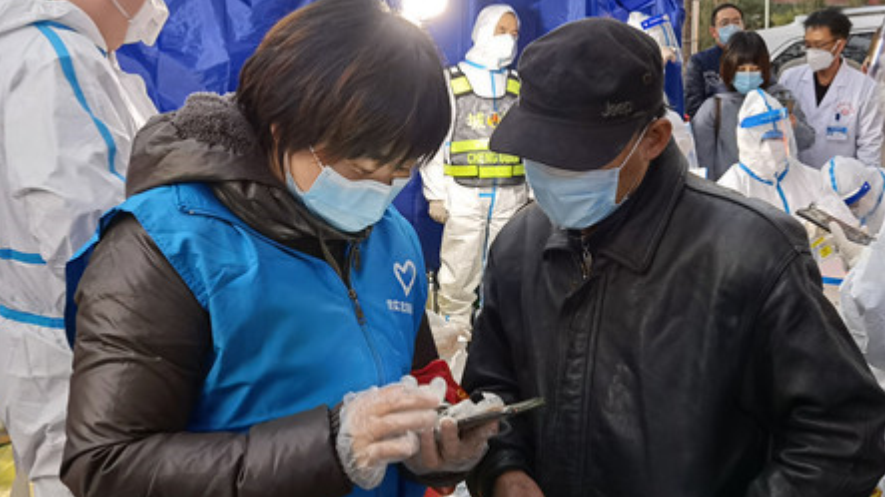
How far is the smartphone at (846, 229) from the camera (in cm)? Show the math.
Opposite edges: (800, 209), (867, 245)
True size across the line of sight ≈ 15.0 cm
Size in the image = √((867 - 800)² + (245 - 209)²) = 76 px
Focal length ≈ 1090 px
Depth = focal length · true size / size in the image = 1090 · 15.0 / 76 = 215.1 cm
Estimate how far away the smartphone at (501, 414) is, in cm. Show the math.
Opposite edges: (446, 417), (543, 402)
True size across the line of sight ≈ 10.4 cm
Size in the image = √((543 - 446)² + (417 - 402)²) = 98 px
Depth = focal length · true size / size in the image = 1090 · 10.4 / 98 = 115.7 cm
